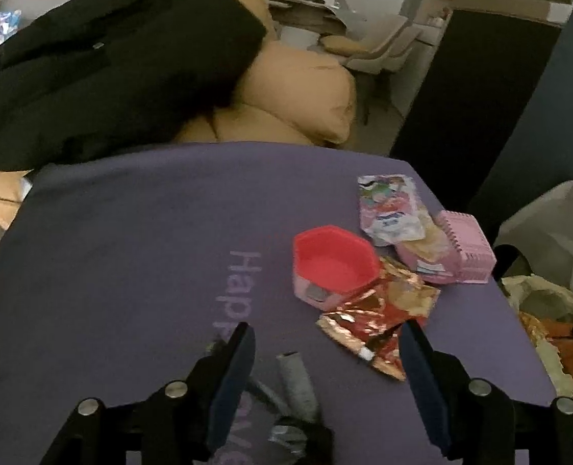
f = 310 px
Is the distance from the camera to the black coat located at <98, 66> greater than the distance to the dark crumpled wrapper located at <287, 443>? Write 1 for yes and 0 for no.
1
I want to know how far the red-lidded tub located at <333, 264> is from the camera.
25.7 cm
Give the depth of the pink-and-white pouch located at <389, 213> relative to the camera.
30.9 cm
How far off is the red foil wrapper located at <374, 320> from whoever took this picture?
21.2 cm
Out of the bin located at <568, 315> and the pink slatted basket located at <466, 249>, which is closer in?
The pink slatted basket
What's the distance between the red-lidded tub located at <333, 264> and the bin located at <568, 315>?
39.0 cm
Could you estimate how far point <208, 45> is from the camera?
48.8 cm
